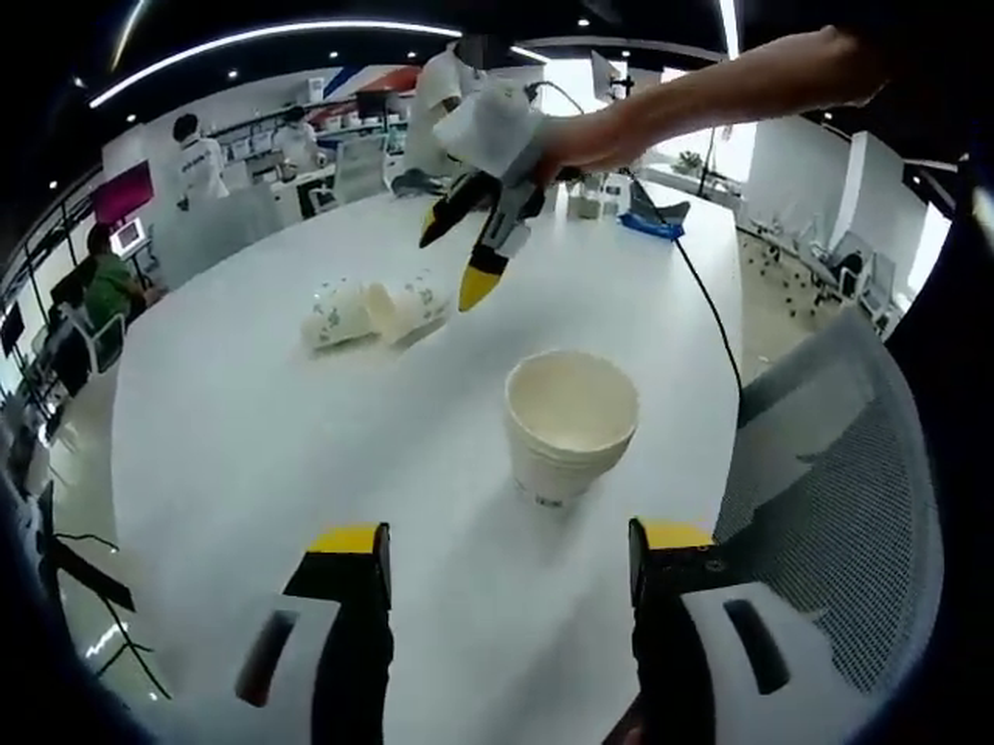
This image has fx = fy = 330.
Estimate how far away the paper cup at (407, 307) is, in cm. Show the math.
Physical size ≈ 5.4 cm
Opposite edges: (395, 285), (418, 328)
Size in the image = sqrt((418 - 395)^2 + (328 - 285)^2) = 49 px
Depth = focal length * physical size / size in the image = 330 * 5.4 / 49 = 36.4 cm
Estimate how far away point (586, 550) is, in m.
0.210
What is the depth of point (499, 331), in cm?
39.8
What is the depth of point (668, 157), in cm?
371.5
